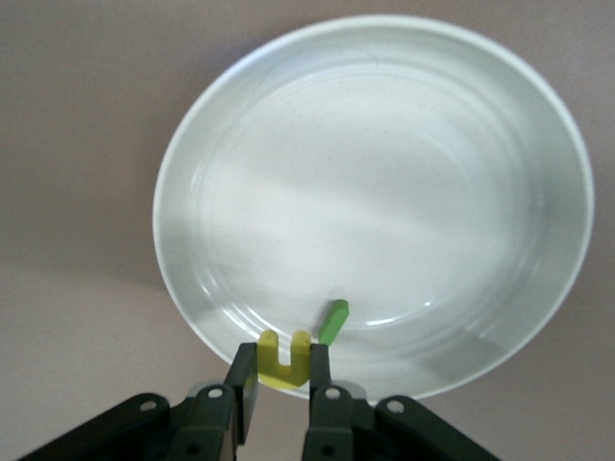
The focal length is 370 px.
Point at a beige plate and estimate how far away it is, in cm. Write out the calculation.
Position in the image: (384, 172)
Opposite edges: (168, 147), (583, 259)
Size in the image = sqrt((583 - 168)^2 + (259 - 147)^2) = 430 px
True size ≈ 18.8 cm
Depth = focal length * true size / size in the image = 370 * 18.8 / 430 = 16.2 cm
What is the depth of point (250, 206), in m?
0.188
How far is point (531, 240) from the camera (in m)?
0.180
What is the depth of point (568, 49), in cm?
15.4
